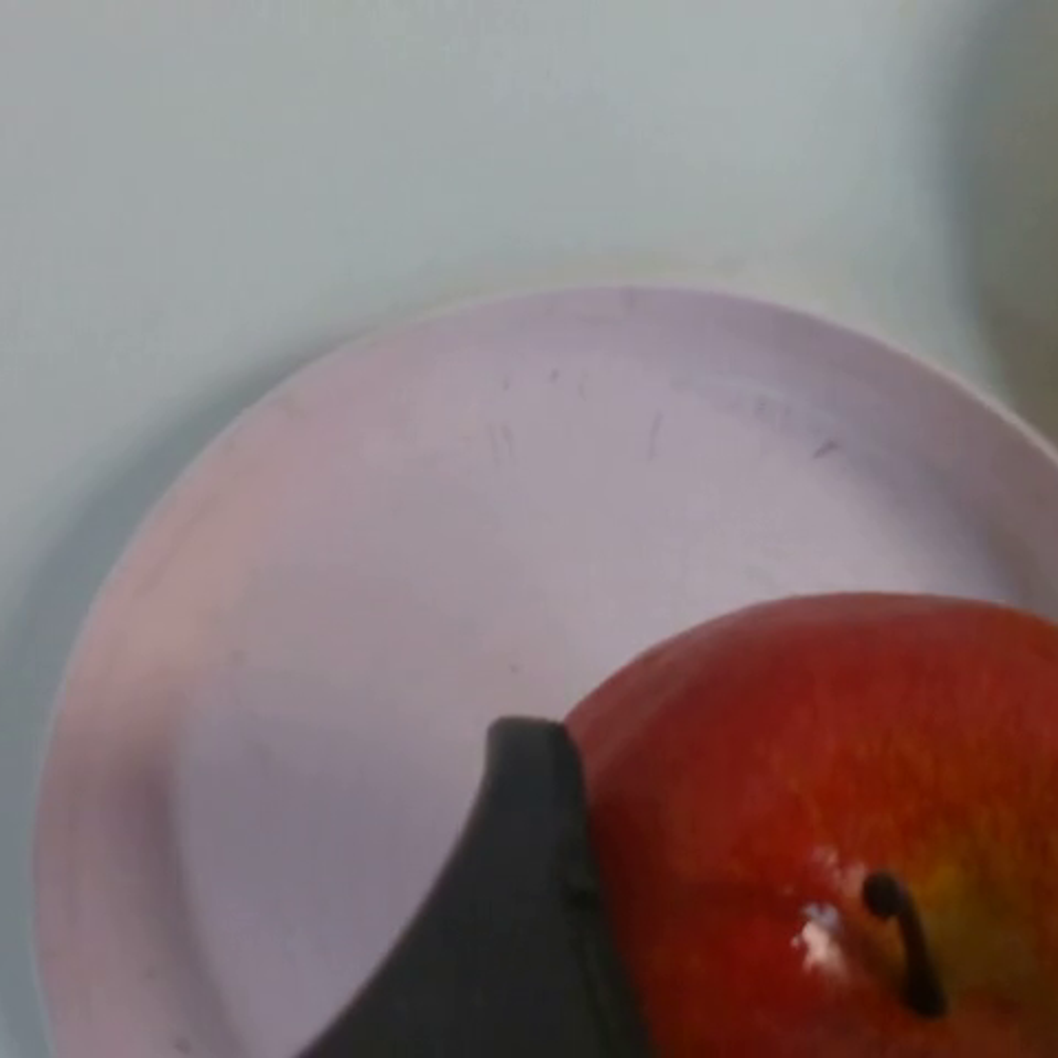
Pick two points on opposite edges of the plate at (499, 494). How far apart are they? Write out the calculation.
Actual size ≈ 17.0 cm
Opposite edges: (37, 825), (989, 405)
Apparent size = √((989 - 37)² + (825 - 405)²) = 1041 px
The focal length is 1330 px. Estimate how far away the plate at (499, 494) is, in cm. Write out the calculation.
Distance = focal length × actual size / apparent size = 1330 × 17.0 / 1041 = 21.7 cm
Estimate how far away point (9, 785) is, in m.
0.244
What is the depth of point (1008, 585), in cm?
22.2
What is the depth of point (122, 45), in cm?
26.2
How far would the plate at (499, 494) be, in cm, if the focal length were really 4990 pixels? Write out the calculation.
Distance = focal length × actual size / apparent size = 4990 × 17.0 / 1041 = 81.5 cm
